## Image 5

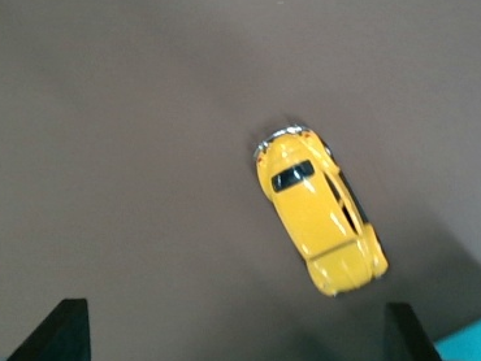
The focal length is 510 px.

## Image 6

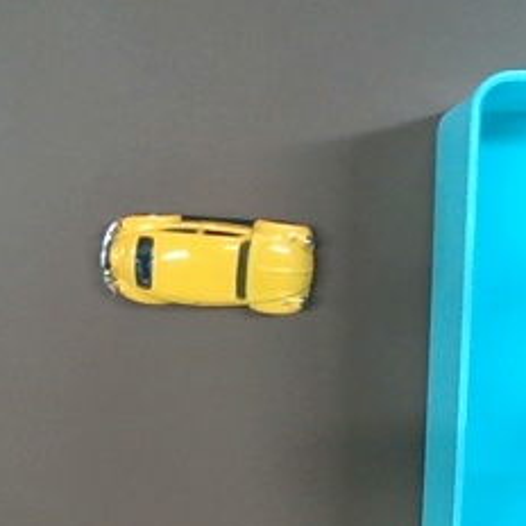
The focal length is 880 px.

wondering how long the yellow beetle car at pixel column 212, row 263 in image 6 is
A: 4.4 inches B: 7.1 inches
A: 4.4 inches
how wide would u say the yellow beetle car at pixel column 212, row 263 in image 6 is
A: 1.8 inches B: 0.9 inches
A: 1.8 inches
